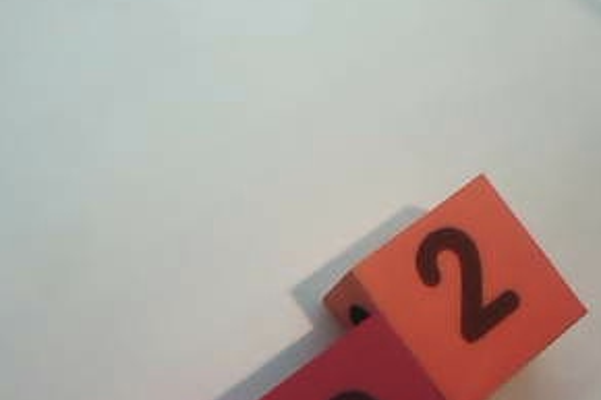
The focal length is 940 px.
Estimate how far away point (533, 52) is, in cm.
35.7
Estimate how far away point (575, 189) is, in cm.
33.9
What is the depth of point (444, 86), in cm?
34.6
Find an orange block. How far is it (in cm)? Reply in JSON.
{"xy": [463, 282], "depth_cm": 26.8}
